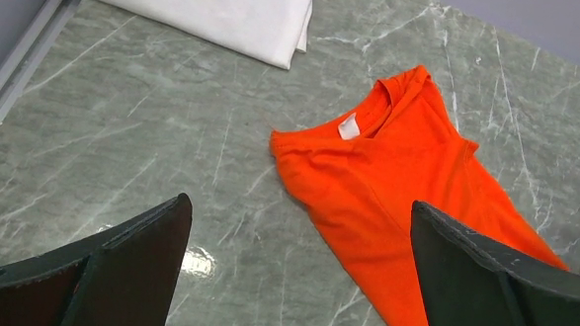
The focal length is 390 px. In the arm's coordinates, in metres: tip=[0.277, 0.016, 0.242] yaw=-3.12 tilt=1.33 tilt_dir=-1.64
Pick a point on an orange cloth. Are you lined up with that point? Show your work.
Orange cloth: at (359, 185)
Spot straight below the gripper: (223, 283)
Error right in the image ≈ 0.130 m
Error up in the image ≈ 0.107 m
Image right, in the arm's axes = (cos(yaw), sin(yaw)) = (cos(-3.12), sin(-3.12)) = (-1.000, -0.022)
Image up, in the arm's axes = (-sin(yaw), cos(yaw)) = (0.022, -1.000)
Move = error right · image right + error up · image up = 0.130 · (-1.000, -0.022) + 0.107 · (0.022, -1.000) = (-0.128, -0.110) m
New position = tip + move = (0.277, 0.016) + (-0.128, -0.110) = (0.149, -0.094) m
Distance to move = √((-0.128)² + (-0.110)²) = 0.169 m
Lined up (within 0.02 m)? 0.169 ≥ 0.02, so no
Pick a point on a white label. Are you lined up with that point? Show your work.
White label: at (348, 129)
Spot straight below the gripper: (223, 283)
Error right in the image ≈ 0.120 m
Error up in the image ≈ 0.175 m
Image right, in the arm's axes = (cos(yaw), sin(yaw)) = (cos(-3.12), sin(-3.12)) = (-1.000, -0.022)
Image up, in the arm's axes = (-sin(yaw), cos(yaw)) = (0.022, -1.000)
Move = error right · image right + error up · image up = 0.120 · (-1.000, -0.022) + 0.175 · (0.022, -1.000) = (-0.116, -0.178) m
New position = tip + move = (0.277, 0.016) + (-0.116, -0.178) = (0.161, -0.162) m
Distance to move = √((-0.116)² + (-0.178)²) = 0.212 m
Lined up (within 0.02 m)? 0.212 ≥ 0.02, so no
